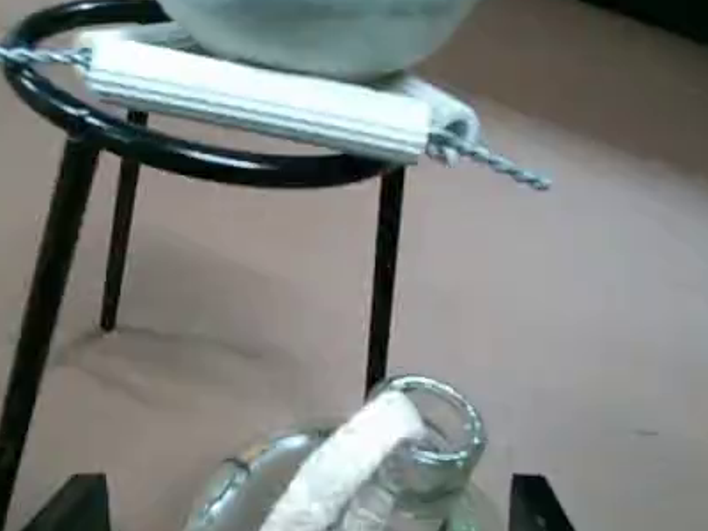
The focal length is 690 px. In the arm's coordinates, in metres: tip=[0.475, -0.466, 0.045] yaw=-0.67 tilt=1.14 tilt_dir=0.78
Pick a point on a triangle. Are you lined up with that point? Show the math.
Triangle: at (257, 96)
Where the gripper would land if it went straight down: (313, 485)
Gap right in the image: about -0.027 m
Gap up in the image: about 0.002 m
Image right, in the arm's axes = (cos(yaw), sin(yaw)) = (cos(-0.67), sin(-0.67)) = (0.784, -0.621)
Image up, in the arm's axes = (-sin(yaw), cos(yaw)) = (0.621, 0.784)
Move = gap right * image right + gap up * image up = -0.027 * (0.784, -0.621) + 0.002 * (0.621, 0.784) = (-0.020, 0.018) m
New position = tip + move = (0.475, -0.466) + (-0.020, 0.018) = (0.455, -0.448) m
Distance to move = sqrt((-0.020)^2 + 0.018^2) = 0.027 m
Lined up (within 0.02 m)? 0.027 >= 0.02, so no
